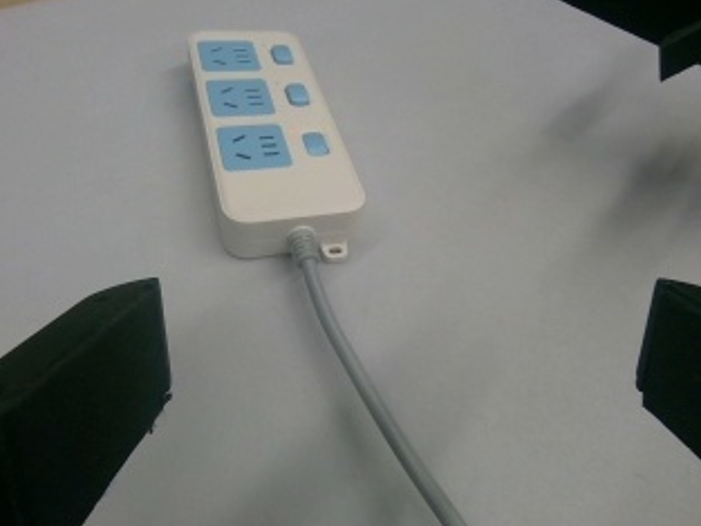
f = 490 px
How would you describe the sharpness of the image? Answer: The image is somewhat soft and lacks fine, crisp detail.
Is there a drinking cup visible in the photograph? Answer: No, there is not.
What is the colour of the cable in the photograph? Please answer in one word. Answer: Grey
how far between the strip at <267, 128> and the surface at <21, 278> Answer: Roughly 13.7 cm.
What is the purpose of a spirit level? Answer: A spirit level is used to check whether a surface is perfectly horizontal or vertical.
